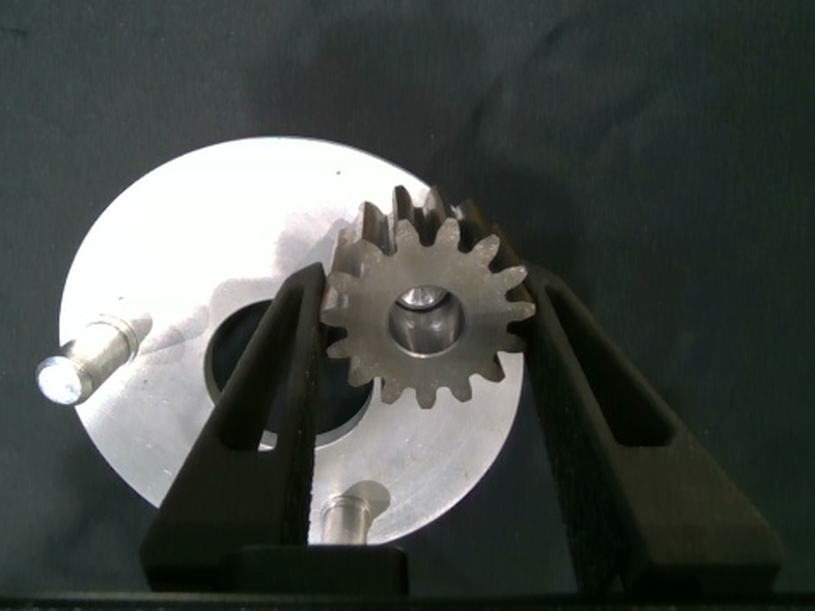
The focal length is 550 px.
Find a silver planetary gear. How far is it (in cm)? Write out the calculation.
Pixel: (418, 304)
Edges: (336, 244), (501, 369)
Size in the image = √((501 − 336)² + (369 − 244)²) = 207 px
Real size ≈ 4.0 cm
Depth = focal length × real size / size in the image = 550 × 4.0 / 207 = 10.6 cm
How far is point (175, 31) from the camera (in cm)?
13.9
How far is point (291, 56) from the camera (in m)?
0.139
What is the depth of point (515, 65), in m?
0.137
